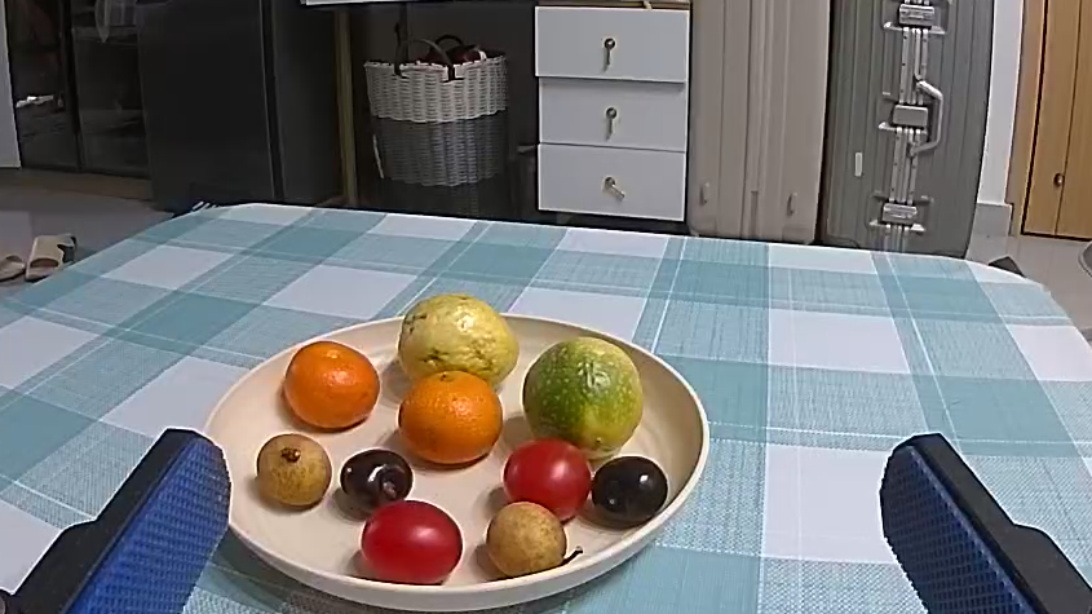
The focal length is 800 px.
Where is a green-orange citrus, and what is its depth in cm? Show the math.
Position in the image: (580, 397)
Edge pixels: (529, 370), (640, 418)
Size in the image = sqrt((640 - 529)^2 + (418 - 370)^2) = 121 px
True size ≈ 4.6 cm
Depth = focal length * true size / size in the image = 800 * 4.6 / 121 = 30.4 cm
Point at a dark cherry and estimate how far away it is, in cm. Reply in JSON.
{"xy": [378, 477], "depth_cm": 26.8}
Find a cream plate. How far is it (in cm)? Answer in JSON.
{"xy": [681, 429], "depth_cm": 30.7}
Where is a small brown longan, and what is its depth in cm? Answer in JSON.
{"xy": [526, 539], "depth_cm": 23.7}
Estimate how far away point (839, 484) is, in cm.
29.4
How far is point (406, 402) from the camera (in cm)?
30.2
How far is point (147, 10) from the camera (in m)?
2.01
